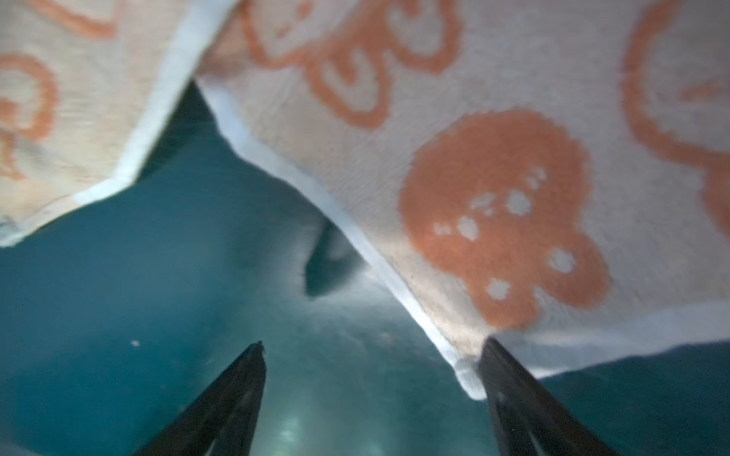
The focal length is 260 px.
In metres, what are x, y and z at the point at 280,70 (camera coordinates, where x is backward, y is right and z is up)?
(-0.076, -0.025, 0.041)

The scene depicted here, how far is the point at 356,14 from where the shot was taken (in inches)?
2.60

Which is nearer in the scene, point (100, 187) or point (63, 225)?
point (100, 187)

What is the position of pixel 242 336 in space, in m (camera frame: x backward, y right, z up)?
(-0.133, -0.064, -0.060)

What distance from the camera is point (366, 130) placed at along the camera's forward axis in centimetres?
7.7

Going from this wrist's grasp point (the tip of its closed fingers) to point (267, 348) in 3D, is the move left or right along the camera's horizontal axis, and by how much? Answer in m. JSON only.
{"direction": "left", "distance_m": 0.049}

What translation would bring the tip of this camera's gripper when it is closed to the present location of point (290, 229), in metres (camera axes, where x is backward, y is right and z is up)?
(-0.005, -0.028, 0.045)

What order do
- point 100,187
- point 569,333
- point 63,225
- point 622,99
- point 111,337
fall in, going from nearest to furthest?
point 622,99 < point 569,333 < point 100,187 < point 63,225 < point 111,337

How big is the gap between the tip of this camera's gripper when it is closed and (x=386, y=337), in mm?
17

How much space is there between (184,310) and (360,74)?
0.144m

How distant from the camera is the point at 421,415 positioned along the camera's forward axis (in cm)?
12.0

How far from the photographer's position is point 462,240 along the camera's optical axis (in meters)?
0.083

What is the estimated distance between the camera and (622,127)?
62mm

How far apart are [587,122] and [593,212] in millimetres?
23

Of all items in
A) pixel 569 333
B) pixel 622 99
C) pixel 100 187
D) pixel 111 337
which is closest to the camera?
pixel 622 99

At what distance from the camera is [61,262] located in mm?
151

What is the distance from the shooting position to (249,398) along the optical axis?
85mm

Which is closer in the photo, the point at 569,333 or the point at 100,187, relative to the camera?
the point at 569,333

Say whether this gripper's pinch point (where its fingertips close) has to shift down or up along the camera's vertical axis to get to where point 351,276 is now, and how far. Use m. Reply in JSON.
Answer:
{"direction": "up", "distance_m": 0.028}

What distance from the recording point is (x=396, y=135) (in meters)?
0.076

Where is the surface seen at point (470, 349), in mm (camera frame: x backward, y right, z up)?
(-98, 40, -48)

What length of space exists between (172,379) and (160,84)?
0.181m

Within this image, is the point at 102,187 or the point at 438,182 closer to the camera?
the point at 438,182

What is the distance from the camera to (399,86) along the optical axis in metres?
0.070

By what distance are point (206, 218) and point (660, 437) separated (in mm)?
188

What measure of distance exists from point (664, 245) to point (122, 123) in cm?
17.5

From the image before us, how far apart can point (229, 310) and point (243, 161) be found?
0.249ft
